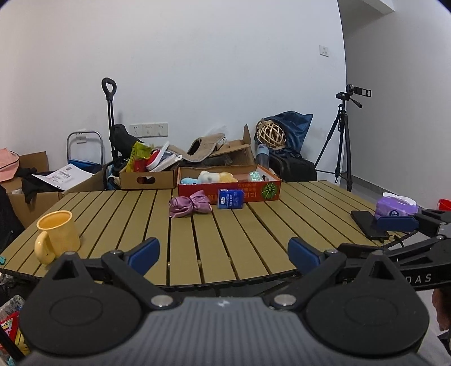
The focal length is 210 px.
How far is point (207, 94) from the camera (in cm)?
126.8
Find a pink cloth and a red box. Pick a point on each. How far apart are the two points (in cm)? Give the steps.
Pink cloth: pixel (180, 206), depth ~ 54.6 cm
Red box: pixel (268, 189), depth ~ 66.9 cm
Difference in the image plane ~ 26.0 cm
Depth difference = 66.9 - 54.6 = 12.3 cm
Straight-line distance = sqrt(difference in the image plane**2 + depth difference**2) = sqrt(26.0**2 + 12.3**2) = 28.8 cm
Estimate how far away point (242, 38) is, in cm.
117.6
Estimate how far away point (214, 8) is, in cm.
106.8
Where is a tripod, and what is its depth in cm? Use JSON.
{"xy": [342, 116], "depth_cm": 115.4}
